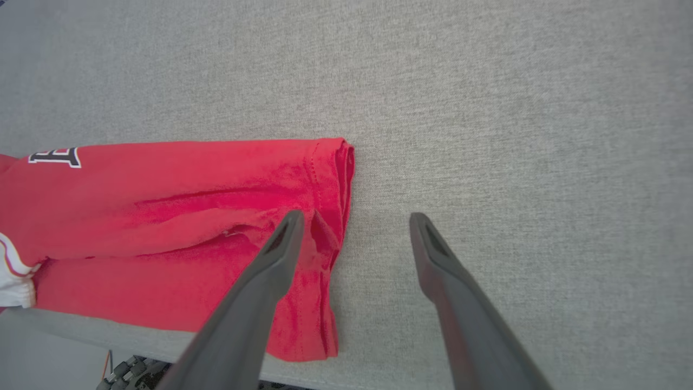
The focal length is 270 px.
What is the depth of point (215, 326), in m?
0.061
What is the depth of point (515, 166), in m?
0.133
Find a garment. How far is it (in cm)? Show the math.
Position in the image: (143, 220)
Edges: (176, 142), (176, 329)
Size in the image = 329 - 142 = 187 px
Real size ≈ 12.9 cm
Depth = focal length × real size / size in the image = 270 × 12.9 / 187 = 18.6 cm
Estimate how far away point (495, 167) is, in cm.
13.5
